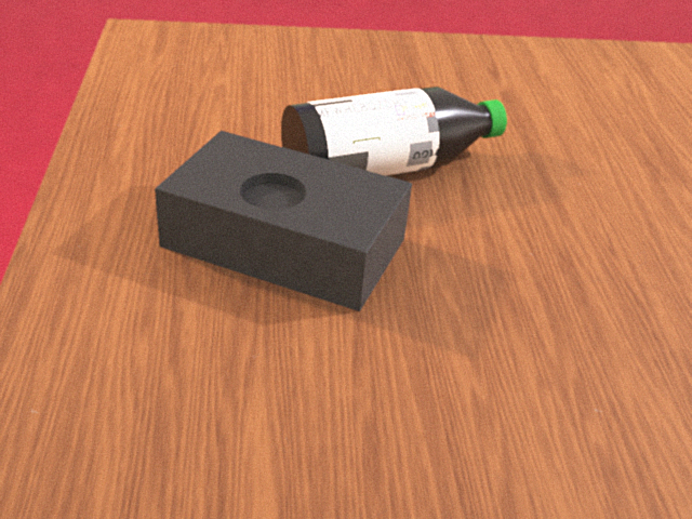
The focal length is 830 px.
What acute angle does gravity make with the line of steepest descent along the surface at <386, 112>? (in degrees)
62 degrees.
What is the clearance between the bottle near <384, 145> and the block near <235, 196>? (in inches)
0.2 inches.
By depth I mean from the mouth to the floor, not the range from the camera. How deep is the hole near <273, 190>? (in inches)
0.3 inches.
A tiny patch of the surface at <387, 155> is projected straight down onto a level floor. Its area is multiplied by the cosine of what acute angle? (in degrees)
88 degrees.
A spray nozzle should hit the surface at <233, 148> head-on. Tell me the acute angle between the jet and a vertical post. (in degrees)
0 degrees.
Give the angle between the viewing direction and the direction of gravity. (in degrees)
52 degrees.
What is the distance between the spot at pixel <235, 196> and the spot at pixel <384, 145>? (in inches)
5.3 inches.
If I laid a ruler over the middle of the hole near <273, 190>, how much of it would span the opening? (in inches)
1.7 inches.
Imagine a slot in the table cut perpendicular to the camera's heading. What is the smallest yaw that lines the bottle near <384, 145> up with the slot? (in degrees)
23 degrees.
